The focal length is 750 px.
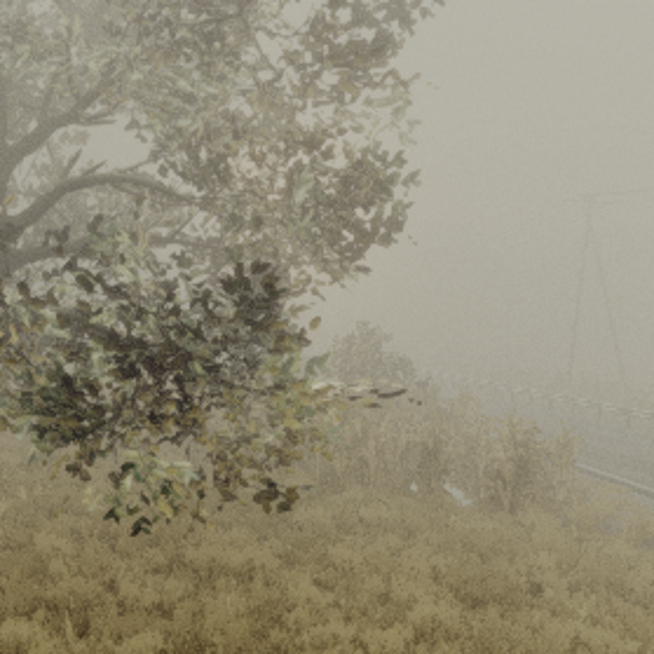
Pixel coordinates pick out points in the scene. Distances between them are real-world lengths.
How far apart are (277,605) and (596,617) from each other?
3896 mm

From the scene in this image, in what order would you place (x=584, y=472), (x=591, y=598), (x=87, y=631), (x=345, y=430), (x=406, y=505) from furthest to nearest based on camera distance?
(x=584, y=472)
(x=345, y=430)
(x=406, y=505)
(x=591, y=598)
(x=87, y=631)

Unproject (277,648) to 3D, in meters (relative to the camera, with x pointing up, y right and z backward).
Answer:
(-3.39, -0.54, -7.62)

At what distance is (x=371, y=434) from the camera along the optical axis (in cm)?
1545

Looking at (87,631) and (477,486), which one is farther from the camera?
(477,486)

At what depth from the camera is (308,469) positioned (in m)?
16.4

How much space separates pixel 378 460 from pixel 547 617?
6.38 meters

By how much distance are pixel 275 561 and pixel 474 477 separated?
25.9ft

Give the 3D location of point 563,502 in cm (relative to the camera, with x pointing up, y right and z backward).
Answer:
(-379, 485, -1638)

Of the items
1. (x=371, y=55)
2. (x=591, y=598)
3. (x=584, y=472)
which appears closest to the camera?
(x=371, y=55)

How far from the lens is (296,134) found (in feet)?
30.0

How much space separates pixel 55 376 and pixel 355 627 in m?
4.24

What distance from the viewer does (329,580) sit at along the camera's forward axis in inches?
378

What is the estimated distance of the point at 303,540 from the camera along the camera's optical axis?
10728 mm

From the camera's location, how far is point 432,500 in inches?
555

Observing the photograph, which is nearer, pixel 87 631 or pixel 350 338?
pixel 87 631

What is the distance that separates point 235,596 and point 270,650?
0.69 m

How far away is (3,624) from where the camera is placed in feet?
21.4

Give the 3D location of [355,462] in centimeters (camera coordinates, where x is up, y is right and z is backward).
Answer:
(-280, 48, -1510)

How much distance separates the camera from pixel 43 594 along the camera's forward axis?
7.50 meters

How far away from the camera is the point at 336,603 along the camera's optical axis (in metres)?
9.21

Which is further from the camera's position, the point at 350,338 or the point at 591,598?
the point at 350,338
